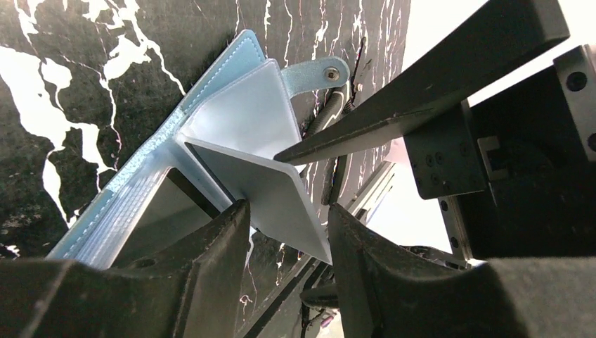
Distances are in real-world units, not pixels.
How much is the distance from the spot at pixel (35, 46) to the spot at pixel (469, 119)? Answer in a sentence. It's about 158 mm.
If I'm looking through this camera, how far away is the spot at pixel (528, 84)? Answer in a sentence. I'd estimate 117 mm.
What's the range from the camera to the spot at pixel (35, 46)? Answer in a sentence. It's 85 mm away.
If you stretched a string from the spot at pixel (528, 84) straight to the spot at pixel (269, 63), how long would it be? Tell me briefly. Best guess: 112 mm.
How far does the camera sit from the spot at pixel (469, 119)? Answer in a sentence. The camera is 132 mm from the spot at pixel (469, 119).
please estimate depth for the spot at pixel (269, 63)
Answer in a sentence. It's 154 mm away.
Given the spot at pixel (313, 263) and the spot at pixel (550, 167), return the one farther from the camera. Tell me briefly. The spot at pixel (313, 263), I'd say.
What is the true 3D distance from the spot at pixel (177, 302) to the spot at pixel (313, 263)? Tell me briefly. About 296 mm apart.
